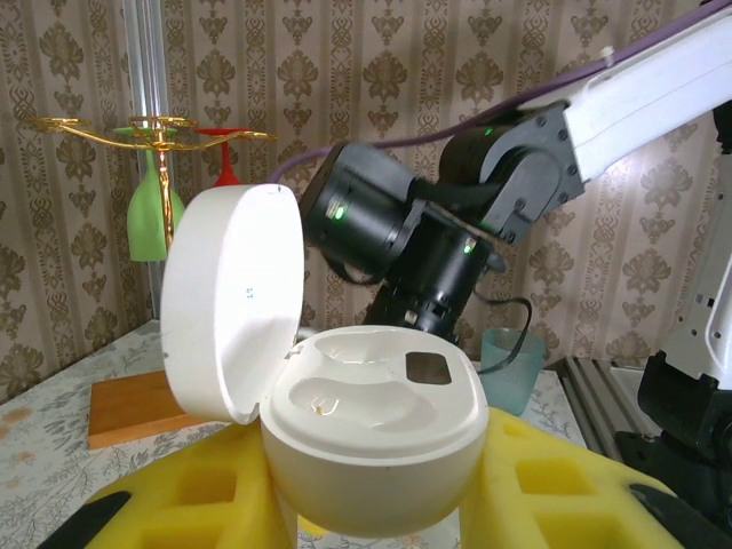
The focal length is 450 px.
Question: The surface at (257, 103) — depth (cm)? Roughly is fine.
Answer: 73

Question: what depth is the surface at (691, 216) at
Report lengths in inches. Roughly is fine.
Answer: 26

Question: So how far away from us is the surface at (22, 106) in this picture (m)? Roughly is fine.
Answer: 0.55

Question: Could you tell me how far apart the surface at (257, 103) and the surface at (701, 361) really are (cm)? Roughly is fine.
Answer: 68

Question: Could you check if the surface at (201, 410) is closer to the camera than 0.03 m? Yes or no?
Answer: No.

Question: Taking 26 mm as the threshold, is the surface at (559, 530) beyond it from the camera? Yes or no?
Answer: Yes.

